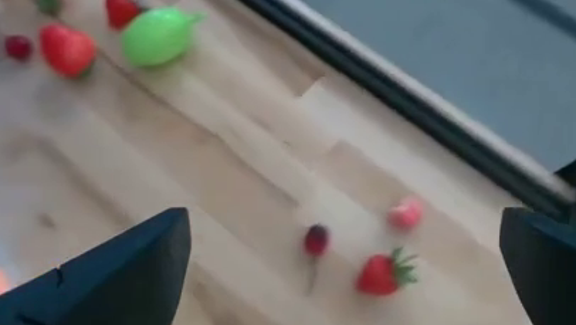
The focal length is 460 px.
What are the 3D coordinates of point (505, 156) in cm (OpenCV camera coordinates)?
(19.5, -0.5, 40.2)

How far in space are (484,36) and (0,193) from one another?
1457 millimetres

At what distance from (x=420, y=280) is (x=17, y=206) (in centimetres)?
34.4

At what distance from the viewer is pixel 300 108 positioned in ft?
1.43

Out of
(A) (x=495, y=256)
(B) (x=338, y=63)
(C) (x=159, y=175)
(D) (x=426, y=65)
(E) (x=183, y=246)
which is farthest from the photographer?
(D) (x=426, y=65)

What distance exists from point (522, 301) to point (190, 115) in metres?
0.37

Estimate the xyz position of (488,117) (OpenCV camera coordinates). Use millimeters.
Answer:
(605, -137, 1353)

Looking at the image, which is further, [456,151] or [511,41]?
[511,41]

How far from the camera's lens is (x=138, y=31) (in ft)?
1.39

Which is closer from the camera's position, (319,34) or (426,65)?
(319,34)

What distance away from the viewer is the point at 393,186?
407mm

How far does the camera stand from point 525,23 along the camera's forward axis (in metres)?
1.50

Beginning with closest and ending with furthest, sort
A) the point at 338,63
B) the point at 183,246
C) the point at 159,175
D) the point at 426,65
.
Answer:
the point at 183,246 < the point at 159,175 < the point at 338,63 < the point at 426,65

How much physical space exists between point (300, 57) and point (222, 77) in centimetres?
7.9

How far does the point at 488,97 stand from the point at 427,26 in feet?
1.02

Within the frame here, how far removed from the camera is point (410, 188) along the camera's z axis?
406 mm

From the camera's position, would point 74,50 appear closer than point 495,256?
No

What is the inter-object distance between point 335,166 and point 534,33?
139.0 centimetres

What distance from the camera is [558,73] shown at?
55.86 inches

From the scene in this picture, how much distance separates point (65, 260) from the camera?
0.39 metres

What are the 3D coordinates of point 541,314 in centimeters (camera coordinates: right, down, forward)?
(5.1, 3.1, 9.1)

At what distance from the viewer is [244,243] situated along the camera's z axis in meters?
0.39

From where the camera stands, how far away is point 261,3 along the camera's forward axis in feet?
1.55
